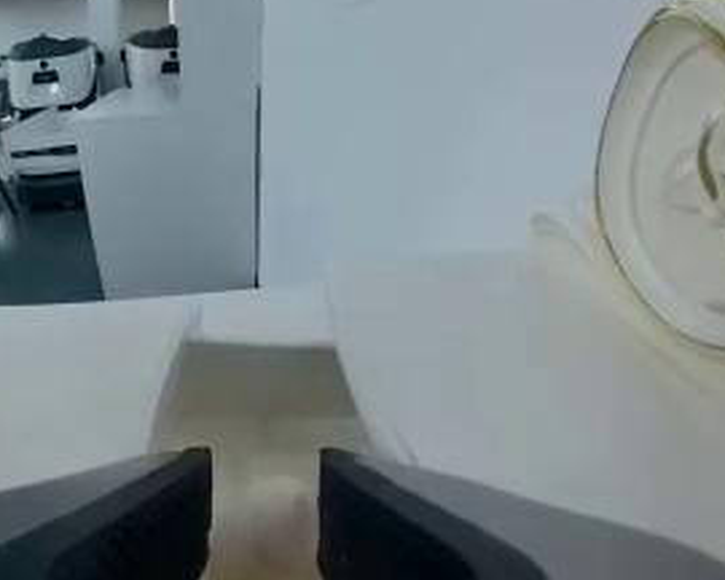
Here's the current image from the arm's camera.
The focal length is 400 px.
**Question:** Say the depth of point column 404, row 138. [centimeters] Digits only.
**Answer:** 39.9

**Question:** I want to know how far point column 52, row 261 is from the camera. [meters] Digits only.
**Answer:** 1.679

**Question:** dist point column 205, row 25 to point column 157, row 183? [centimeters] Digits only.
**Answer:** 53.4

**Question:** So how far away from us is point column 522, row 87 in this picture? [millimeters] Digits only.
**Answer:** 242

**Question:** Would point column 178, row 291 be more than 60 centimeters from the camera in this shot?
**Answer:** yes

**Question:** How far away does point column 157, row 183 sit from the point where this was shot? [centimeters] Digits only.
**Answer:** 117.0

